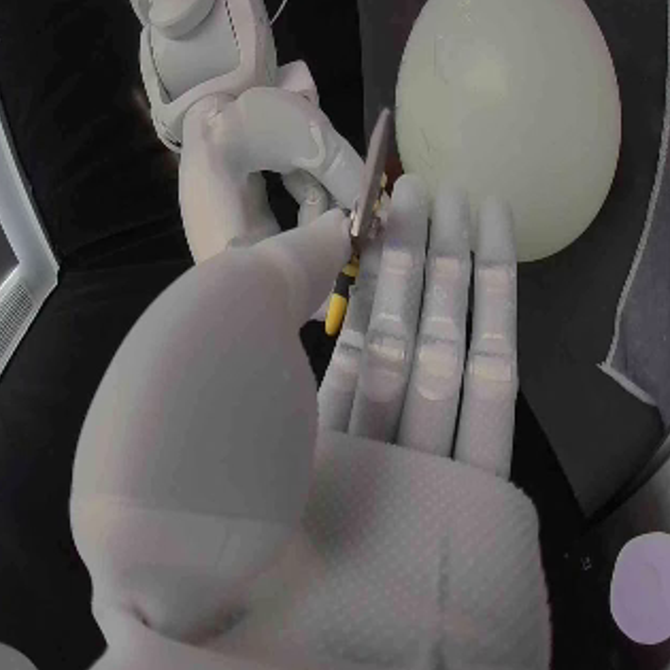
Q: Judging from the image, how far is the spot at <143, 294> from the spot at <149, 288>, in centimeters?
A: Approx. 3.5 centimeters.
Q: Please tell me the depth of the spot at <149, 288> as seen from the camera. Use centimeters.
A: Approx. 100.4 centimeters.
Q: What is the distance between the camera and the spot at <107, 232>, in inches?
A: Approx. 44.1 inches.
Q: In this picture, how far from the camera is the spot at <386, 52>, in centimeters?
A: Approx. 44.5 centimeters.
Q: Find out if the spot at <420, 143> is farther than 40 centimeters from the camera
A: No.
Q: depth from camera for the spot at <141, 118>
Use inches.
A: Approx. 34.5 inches.
